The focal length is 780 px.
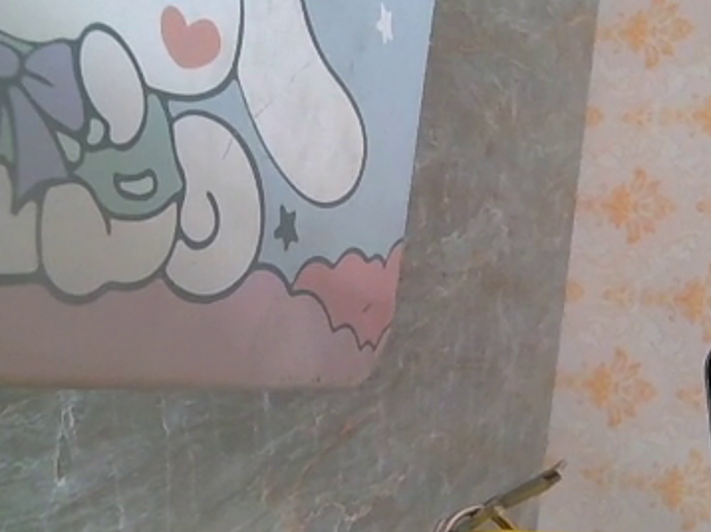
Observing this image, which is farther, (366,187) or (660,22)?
(660,22)

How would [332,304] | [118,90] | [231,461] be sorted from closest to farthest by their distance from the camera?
[118,90]
[332,304]
[231,461]

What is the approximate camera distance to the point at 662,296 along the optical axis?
60.2 cm

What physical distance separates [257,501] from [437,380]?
0.143 metres

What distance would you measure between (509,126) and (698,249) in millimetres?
254

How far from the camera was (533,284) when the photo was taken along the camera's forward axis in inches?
19.26

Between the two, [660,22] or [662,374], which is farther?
[660,22]

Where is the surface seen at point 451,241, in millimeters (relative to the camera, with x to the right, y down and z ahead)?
(44, -11, 363)

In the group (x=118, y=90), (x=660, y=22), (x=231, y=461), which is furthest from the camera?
(x=660, y=22)

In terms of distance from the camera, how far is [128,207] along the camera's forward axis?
0.264ft

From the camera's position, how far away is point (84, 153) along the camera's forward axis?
75 millimetres

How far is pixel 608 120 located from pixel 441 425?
1.223ft

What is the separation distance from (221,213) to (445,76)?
267 millimetres

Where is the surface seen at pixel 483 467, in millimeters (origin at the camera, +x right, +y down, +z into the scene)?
(72, 113, 431)

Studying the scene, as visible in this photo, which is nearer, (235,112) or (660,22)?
(235,112)

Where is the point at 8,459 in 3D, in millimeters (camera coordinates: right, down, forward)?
(-71, 40, 156)

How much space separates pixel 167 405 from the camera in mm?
198

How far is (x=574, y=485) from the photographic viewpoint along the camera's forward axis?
60.7cm

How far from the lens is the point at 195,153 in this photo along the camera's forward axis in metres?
0.089

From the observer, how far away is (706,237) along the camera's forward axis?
59.4cm

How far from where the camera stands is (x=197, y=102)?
0.089 meters

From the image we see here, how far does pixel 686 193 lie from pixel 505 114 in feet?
0.842
